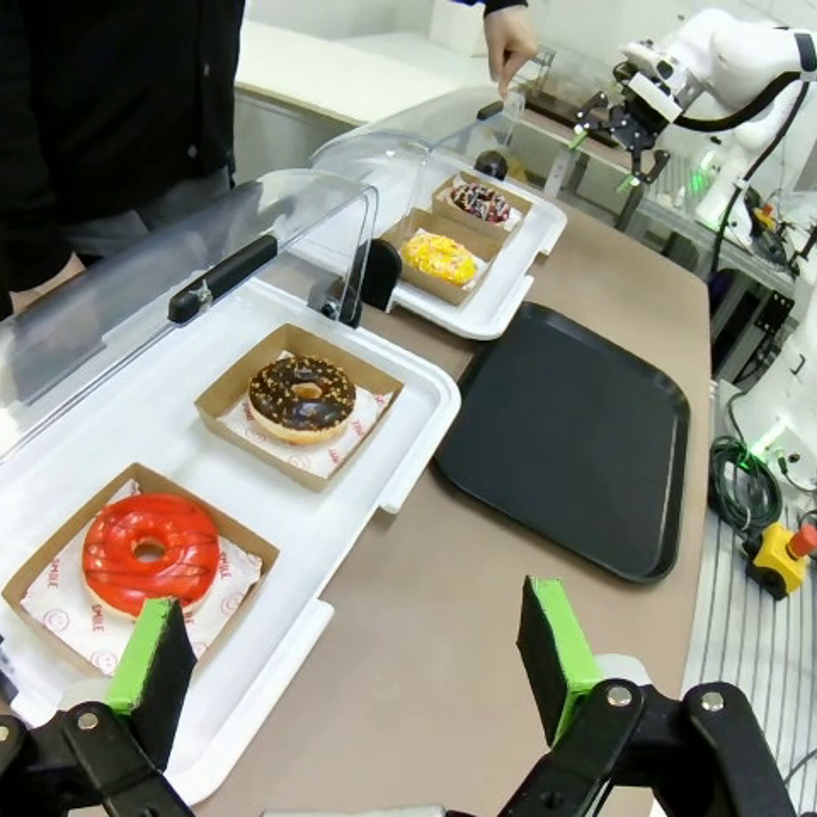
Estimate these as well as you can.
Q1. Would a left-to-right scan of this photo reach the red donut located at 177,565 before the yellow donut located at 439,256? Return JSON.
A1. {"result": "yes"}

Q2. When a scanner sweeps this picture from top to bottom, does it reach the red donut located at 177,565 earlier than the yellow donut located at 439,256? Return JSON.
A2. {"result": "no"}

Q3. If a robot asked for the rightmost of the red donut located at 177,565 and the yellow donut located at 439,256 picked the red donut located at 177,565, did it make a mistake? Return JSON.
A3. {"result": "yes"}

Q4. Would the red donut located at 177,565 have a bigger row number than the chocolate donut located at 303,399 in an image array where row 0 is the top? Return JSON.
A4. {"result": "yes"}

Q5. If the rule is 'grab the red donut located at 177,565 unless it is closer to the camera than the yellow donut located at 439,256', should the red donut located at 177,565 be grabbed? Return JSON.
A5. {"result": "no"}

